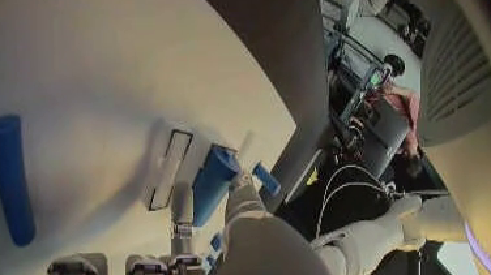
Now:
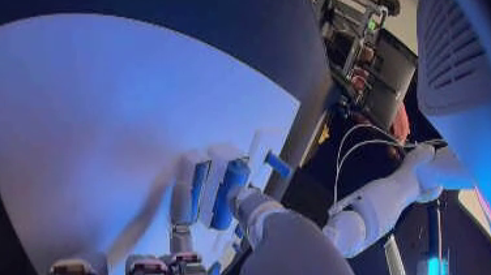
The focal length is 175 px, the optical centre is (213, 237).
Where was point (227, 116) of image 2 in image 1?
[221, 100]
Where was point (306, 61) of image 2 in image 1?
[308, 85]
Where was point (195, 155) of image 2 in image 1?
[179, 124]
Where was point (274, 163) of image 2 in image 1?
[264, 177]
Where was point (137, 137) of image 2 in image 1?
[118, 73]
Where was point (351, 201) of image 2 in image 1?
[334, 237]
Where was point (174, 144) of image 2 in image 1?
[158, 101]
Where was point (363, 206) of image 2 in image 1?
[346, 243]
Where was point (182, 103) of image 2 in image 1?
[175, 59]
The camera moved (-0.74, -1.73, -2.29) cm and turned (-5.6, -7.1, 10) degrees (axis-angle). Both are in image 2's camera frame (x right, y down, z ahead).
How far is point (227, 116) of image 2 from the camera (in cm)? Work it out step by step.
In image 1: (221, 100)
Lens distortion: too large to triangulate
Depth ≈ 13.7 cm
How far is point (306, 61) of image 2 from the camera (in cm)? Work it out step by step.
In image 1: (308, 85)
Lens distortion: too large to triangulate
Depth ≈ 19.7 cm
